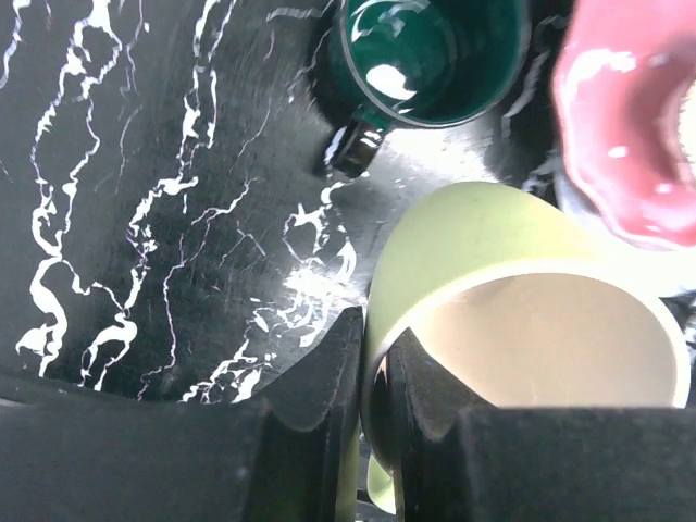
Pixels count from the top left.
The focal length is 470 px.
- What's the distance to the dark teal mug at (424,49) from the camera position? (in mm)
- Estimated at 286 mm.
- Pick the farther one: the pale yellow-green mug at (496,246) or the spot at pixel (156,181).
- The spot at pixel (156,181) lies farther out.
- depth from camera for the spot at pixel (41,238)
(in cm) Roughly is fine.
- Looks like 29 cm.
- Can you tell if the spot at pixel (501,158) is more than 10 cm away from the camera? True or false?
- true
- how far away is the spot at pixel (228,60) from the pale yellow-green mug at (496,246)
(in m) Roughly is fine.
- Around 0.23 m.
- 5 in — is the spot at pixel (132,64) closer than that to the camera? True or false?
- false
